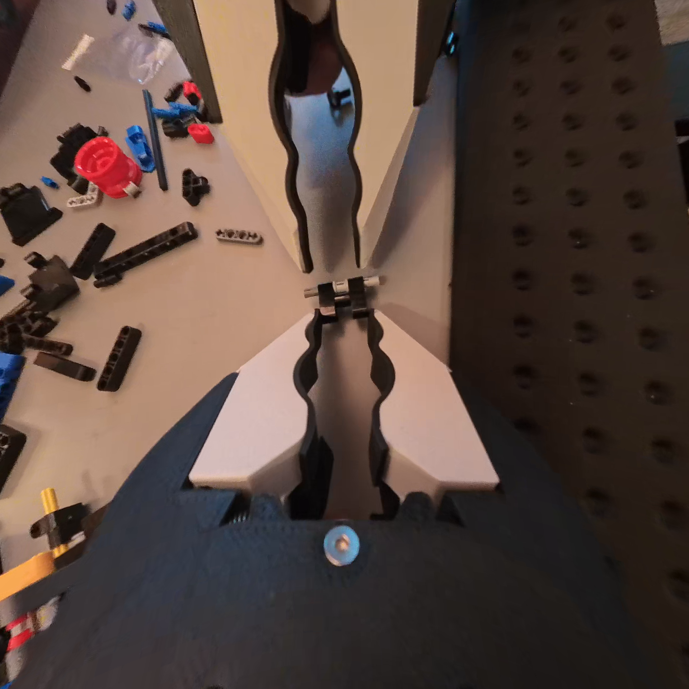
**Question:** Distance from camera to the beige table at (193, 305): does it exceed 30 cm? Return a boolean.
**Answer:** False

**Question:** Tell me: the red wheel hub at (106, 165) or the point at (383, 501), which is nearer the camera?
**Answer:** The point at (383, 501)

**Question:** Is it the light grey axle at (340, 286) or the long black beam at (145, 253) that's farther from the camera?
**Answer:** The long black beam

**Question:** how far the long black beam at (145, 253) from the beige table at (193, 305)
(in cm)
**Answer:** 4.8 cm

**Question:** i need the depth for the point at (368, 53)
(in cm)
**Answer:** 9.3 cm

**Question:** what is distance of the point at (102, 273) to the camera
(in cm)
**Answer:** 18.4 cm

